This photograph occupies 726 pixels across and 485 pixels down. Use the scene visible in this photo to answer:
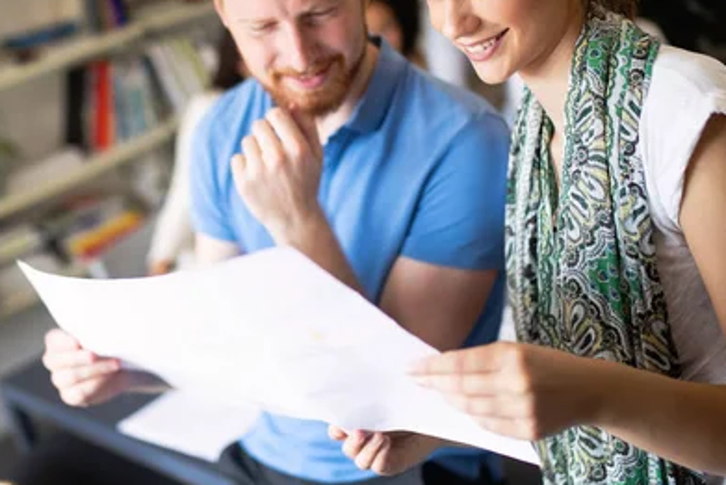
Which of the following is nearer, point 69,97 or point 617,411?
point 617,411

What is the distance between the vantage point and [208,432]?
154 centimetres

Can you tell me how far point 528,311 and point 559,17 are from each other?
1.07 ft

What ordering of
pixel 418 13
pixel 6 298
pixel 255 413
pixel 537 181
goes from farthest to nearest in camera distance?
1. pixel 6 298
2. pixel 418 13
3. pixel 255 413
4. pixel 537 181

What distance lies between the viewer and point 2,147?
280 cm

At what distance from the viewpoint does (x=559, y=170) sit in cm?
92

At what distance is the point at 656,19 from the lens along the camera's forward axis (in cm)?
344

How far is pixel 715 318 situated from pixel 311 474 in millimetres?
608

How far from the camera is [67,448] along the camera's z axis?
1.92m

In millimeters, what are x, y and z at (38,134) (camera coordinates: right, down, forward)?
(-1181, -390, 3042)

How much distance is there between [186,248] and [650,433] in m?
1.64

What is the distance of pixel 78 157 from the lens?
3.00m

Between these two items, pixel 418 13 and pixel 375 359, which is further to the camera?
pixel 418 13

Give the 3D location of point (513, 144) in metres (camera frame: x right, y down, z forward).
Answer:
(0.17, -0.11, 1.01)

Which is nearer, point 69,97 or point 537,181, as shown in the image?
point 537,181

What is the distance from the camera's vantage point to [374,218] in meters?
1.18

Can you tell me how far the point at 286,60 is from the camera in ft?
3.67

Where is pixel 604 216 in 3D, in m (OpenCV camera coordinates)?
(0.22, -0.02, 0.81)

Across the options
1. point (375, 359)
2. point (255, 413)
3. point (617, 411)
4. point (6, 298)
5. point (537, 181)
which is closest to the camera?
point (617, 411)

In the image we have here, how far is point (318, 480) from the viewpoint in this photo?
4.01 ft

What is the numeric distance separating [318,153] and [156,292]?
250 millimetres

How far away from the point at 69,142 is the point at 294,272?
2561 mm

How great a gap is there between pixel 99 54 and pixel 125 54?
107mm
